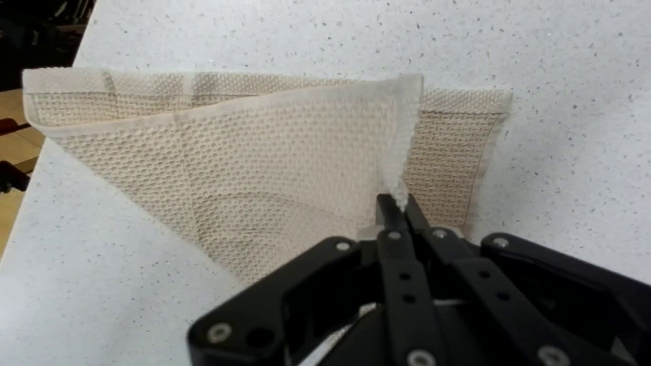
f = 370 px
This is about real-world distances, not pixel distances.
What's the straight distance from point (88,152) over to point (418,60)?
249 mm.

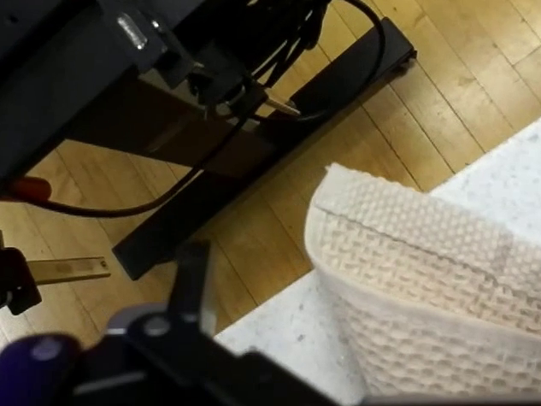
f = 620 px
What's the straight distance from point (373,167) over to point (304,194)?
128 mm.

